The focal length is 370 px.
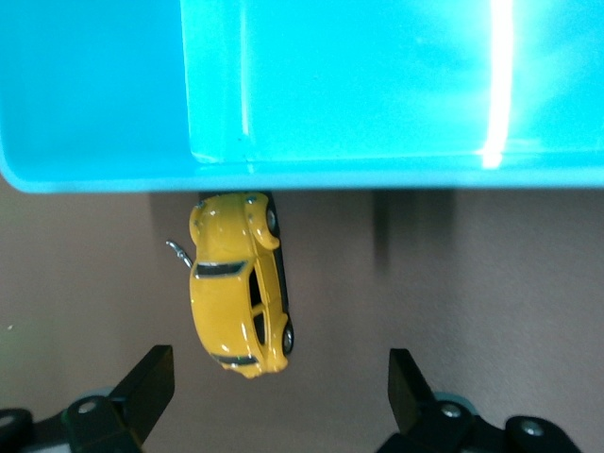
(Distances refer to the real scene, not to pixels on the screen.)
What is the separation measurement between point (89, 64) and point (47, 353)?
250mm

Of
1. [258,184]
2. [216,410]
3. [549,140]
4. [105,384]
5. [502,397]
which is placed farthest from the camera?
[105,384]

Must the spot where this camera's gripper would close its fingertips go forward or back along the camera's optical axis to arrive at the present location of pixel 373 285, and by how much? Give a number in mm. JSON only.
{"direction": "forward", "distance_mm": 38}

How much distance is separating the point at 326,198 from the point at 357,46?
0.08 m

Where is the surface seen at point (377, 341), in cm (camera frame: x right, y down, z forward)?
(4.1, 6.2, 20.6)

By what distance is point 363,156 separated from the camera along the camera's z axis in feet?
0.63

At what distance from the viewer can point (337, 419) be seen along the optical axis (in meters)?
0.22

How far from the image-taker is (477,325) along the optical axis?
0.19 m

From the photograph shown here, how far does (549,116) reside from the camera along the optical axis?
0.16 meters

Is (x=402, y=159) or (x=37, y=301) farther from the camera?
(x=37, y=301)

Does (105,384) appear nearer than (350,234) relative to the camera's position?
No

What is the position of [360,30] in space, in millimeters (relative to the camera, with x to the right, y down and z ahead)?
(27, -100, 181)

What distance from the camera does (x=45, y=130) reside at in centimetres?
12.6

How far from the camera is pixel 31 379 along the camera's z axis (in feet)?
0.98

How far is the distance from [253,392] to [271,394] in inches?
0.50

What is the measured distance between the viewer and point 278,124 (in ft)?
0.66

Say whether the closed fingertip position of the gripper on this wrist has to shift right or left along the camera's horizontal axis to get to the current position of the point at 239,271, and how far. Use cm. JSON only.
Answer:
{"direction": "left", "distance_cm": 2.3}

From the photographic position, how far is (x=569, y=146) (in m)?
0.16

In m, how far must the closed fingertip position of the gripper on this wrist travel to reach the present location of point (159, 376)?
0.05

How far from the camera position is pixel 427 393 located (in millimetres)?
116

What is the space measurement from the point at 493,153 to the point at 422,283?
2.89 inches

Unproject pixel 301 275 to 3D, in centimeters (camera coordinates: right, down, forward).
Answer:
(-0.2, 2.6, 21.5)

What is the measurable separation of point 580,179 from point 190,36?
0.20 m

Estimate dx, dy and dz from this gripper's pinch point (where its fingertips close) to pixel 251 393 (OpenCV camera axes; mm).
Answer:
(-25, 44, 73)

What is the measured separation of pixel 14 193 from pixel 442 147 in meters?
0.30

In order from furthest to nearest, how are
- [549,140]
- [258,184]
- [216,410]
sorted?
[216,410], [549,140], [258,184]

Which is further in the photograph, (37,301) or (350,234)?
(37,301)
